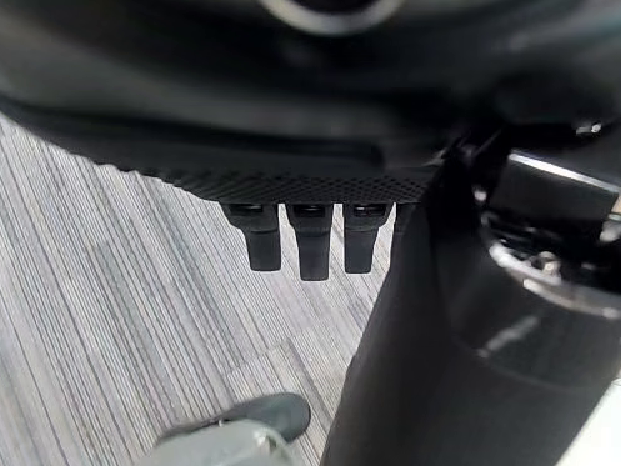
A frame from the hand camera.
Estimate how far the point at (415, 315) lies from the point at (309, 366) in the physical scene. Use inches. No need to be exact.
20 in.
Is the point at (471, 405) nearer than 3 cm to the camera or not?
No.
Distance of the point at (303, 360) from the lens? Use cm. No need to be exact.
54 cm.
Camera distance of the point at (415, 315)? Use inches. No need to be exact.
3 in.
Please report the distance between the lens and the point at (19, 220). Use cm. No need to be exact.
58 cm.
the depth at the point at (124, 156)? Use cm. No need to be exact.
7 cm.
